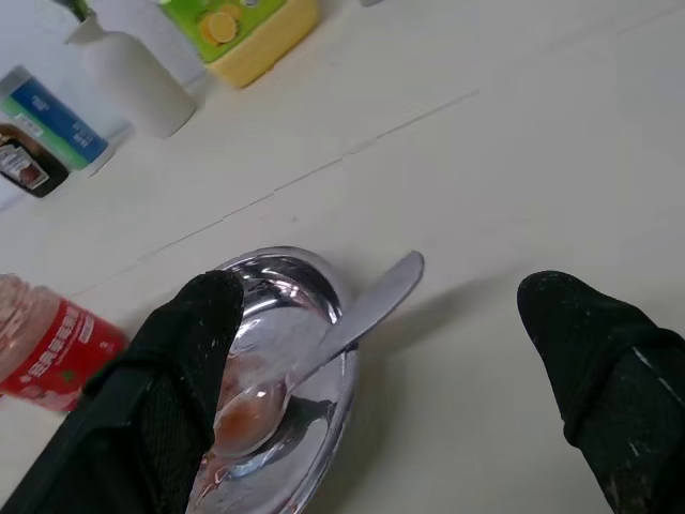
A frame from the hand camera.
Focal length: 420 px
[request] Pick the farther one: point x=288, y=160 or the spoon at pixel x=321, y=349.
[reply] point x=288, y=160
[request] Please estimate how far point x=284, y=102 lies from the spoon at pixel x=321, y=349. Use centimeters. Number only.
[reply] 29.5
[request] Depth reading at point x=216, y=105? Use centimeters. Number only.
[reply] 49.4
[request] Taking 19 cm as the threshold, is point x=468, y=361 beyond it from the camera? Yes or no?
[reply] No.
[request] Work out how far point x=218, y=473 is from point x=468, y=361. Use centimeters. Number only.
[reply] 11.5
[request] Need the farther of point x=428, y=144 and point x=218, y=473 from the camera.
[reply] point x=428, y=144
